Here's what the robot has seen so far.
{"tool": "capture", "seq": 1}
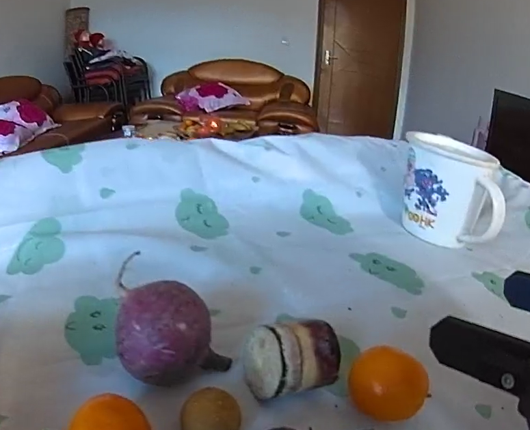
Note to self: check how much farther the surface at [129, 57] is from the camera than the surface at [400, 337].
Around 370.2 centimeters

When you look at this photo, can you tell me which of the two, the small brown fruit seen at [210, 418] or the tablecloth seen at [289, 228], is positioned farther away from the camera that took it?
The tablecloth

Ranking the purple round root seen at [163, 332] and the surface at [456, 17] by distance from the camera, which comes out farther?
The surface at [456, 17]

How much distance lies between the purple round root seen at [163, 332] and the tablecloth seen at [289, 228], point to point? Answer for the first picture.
Around 22.5 centimeters

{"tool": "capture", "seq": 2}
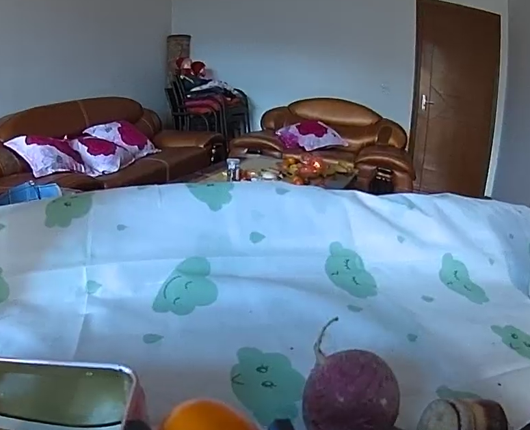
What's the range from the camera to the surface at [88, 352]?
Around 23.9 centimeters

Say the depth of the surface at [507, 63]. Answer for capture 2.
Around 362.7 centimeters

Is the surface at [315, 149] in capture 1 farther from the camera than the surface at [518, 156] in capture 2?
No

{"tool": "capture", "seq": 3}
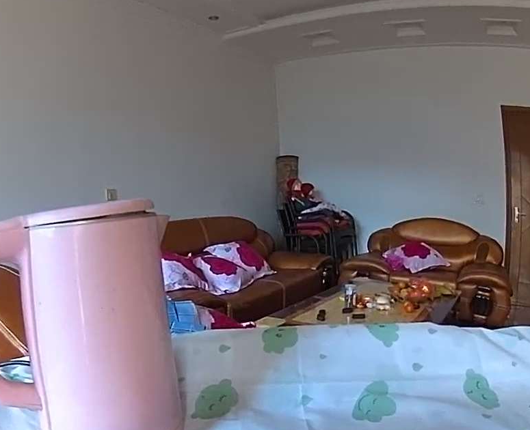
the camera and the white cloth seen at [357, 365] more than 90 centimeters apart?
No

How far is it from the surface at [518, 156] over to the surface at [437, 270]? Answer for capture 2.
Around 378.8 centimeters

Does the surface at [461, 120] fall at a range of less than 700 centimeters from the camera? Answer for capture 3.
Yes

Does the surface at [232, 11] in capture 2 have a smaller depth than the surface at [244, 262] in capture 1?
No

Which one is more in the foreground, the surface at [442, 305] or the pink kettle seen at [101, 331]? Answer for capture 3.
The pink kettle seen at [101, 331]

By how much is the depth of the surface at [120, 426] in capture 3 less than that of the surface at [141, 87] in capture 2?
370.8 centimeters

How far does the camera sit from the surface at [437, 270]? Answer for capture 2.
Around 39.2 centimeters

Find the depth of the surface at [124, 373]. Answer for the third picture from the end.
Around 19.3 centimeters

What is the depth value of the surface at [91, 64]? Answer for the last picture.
Around 282.0 centimeters

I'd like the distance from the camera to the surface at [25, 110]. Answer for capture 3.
Around 234.8 centimeters

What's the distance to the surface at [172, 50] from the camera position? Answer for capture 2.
Around 444.1 centimeters

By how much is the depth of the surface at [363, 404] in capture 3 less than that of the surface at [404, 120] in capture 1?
384.4 centimeters

